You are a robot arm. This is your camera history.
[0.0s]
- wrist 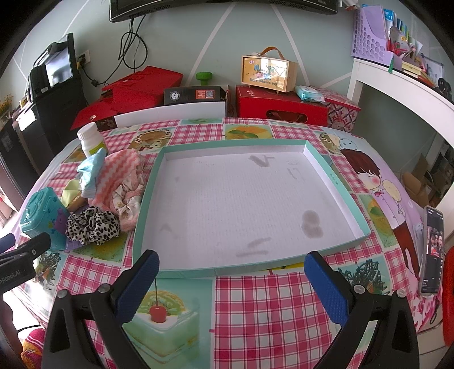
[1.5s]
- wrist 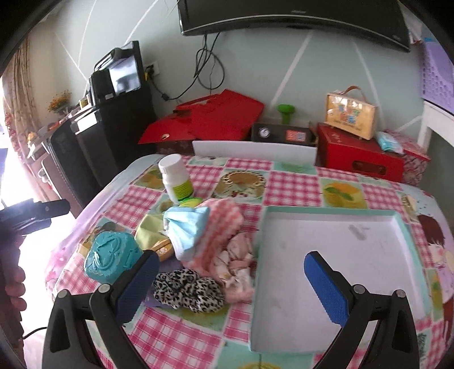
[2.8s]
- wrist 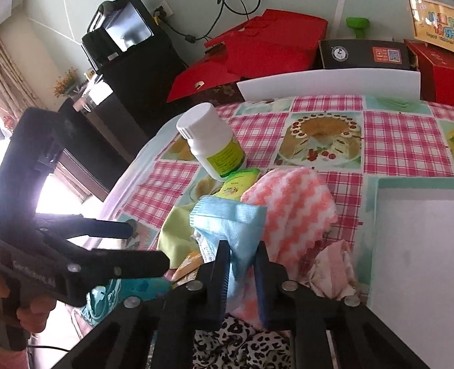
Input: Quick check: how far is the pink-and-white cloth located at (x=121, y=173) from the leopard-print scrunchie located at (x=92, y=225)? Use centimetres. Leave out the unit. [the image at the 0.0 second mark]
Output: 10.2
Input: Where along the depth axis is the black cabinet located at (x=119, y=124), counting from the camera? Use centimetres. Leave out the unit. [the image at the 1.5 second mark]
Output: 60.9
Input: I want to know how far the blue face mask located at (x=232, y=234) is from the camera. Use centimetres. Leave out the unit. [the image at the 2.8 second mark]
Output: 11.6
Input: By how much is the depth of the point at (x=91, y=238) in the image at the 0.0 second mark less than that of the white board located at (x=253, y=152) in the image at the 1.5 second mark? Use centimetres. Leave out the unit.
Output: 34.4
